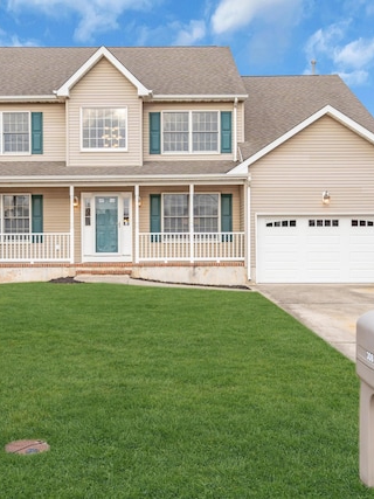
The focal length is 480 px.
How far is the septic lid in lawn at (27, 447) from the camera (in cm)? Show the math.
Endpoints: (4, 447), (50, 447)
Physical size ≈ 31.4 cm
Size in pixels = 50 − 4 = 46 px
Distance = focal length × physical size / size in pixels = 480 × 31.4 / 46 = 327.7 cm
